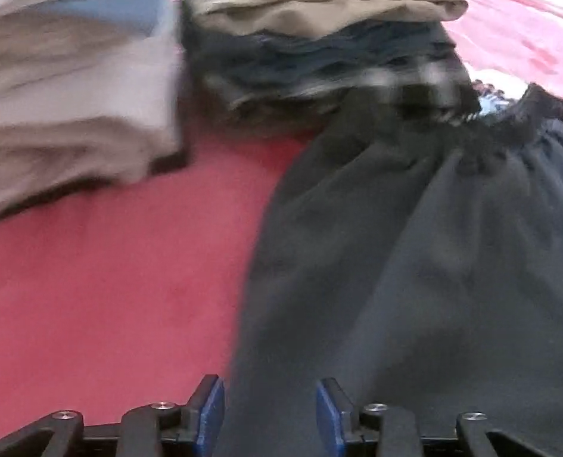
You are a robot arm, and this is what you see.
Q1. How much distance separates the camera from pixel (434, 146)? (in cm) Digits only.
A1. 32.3

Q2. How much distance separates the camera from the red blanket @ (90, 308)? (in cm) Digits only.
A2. 24.1

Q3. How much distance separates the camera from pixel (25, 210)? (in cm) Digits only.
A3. 29.5

